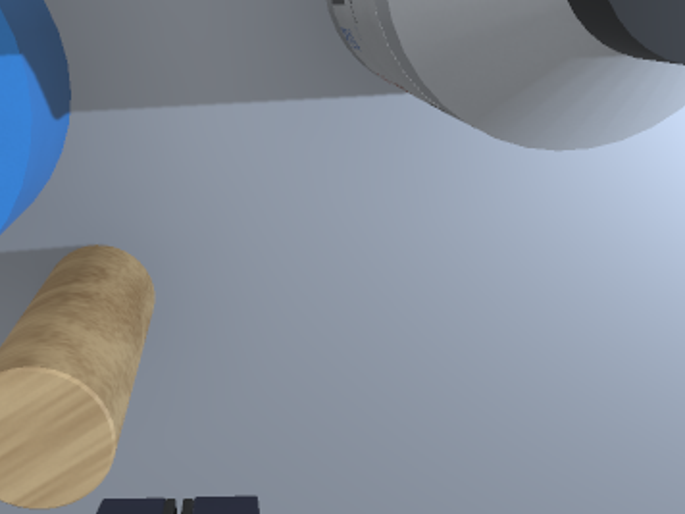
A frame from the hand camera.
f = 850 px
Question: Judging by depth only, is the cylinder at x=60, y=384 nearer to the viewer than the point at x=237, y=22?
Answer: yep

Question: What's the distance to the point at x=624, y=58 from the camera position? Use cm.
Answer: 12.2

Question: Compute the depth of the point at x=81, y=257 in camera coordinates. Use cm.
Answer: 23.4

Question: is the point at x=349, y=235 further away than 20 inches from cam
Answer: nope

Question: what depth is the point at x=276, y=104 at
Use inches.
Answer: 9.5

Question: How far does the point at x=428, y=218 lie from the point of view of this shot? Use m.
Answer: 0.256

